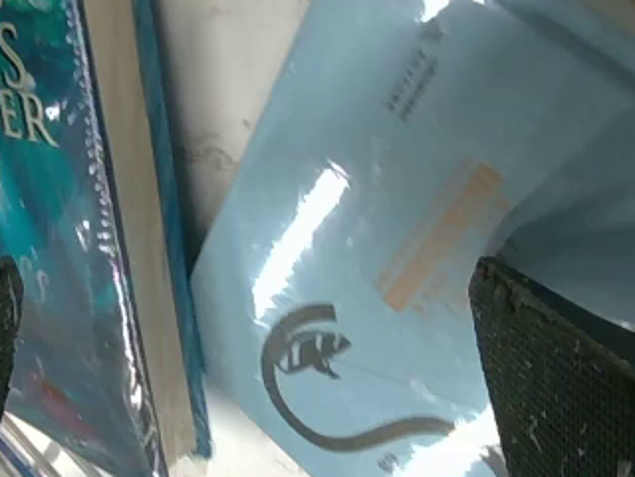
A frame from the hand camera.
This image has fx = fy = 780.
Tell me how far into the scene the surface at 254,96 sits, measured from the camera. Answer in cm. 18.5
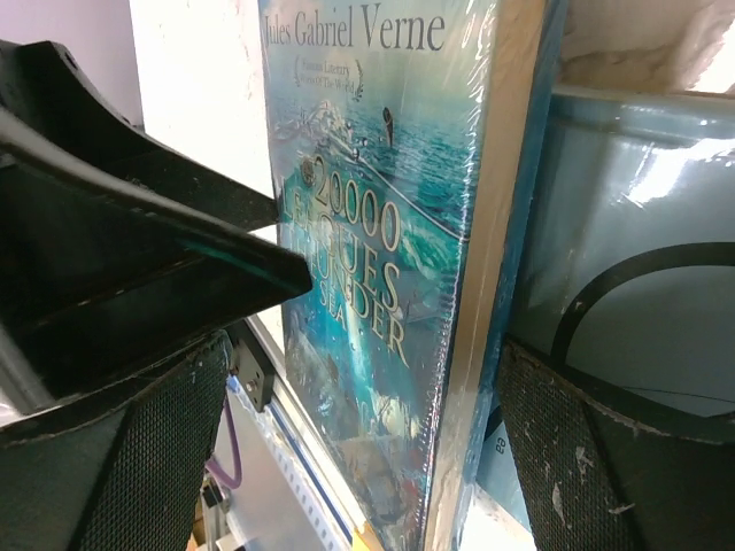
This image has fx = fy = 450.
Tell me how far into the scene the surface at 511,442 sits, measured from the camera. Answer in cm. 12.8
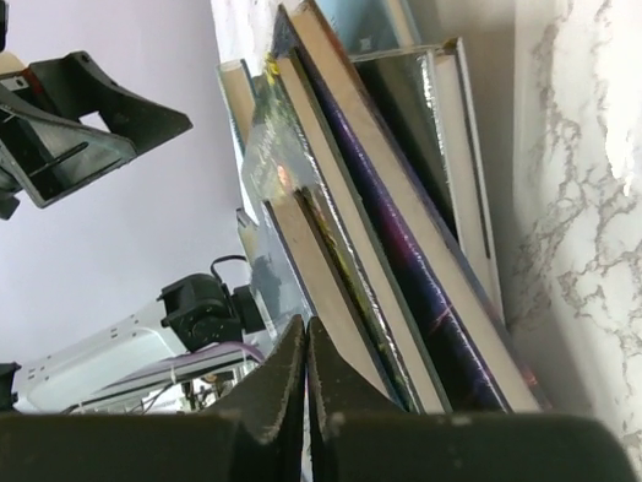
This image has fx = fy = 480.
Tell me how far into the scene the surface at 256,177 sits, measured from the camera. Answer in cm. 28.3
